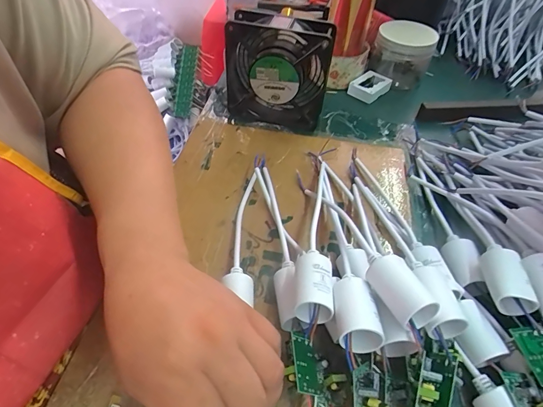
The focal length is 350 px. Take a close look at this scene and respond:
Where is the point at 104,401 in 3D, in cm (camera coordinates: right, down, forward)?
(-11.5, 13.6, 23.7)

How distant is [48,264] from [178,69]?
26.61 inches

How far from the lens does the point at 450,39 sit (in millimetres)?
591

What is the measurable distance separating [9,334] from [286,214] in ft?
0.798

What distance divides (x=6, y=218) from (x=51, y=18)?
0.149 metres

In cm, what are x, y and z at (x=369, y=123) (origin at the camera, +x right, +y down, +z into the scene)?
(12.9, -10.7, 47.3)

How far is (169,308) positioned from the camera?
0.201 m

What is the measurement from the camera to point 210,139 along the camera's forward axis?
1.399 ft

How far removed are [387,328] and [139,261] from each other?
0.168 metres

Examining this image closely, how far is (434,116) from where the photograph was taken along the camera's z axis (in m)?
0.460

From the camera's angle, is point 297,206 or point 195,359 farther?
point 297,206

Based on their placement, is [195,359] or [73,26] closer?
[195,359]

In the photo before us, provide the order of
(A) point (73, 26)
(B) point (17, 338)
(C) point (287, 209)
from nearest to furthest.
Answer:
(B) point (17, 338), (A) point (73, 26), (C) point (287, 209)

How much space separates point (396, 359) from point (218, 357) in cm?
13.0

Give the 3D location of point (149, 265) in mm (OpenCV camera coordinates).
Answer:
(-79, 40, 224)

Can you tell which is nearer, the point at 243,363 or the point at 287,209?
the point at 243,363

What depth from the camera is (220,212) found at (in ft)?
1.166

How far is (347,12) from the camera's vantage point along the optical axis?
0.471m

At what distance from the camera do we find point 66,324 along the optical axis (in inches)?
9.11

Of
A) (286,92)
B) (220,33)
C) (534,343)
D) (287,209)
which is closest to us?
(534,343)

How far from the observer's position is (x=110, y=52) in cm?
30.5

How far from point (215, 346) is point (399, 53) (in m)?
0.462

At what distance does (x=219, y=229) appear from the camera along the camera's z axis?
342 millimetres
